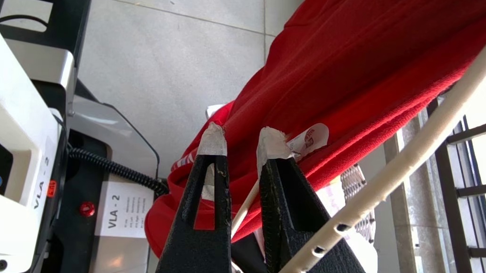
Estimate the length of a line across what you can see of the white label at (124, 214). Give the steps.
Actual size ≈ 10.2 cm
Edge pixels: (121, 237), (129, 182)
Size in pixels = sqrt((129 - 121)^2 + (237 - 182)^2) = 56 px
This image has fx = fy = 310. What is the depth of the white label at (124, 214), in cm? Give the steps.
Depth = focal length * actual size / size in pixels = 310 * 10.2 / 56 = 56.5 cm
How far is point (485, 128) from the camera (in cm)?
66.7
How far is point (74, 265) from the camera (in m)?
0.542
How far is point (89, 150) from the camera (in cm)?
61.2
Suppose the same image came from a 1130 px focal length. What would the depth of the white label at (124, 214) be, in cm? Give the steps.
Depth = focal length * actual size / size in pixels = 1130 * 10.2 / 56 = 205.8 cm
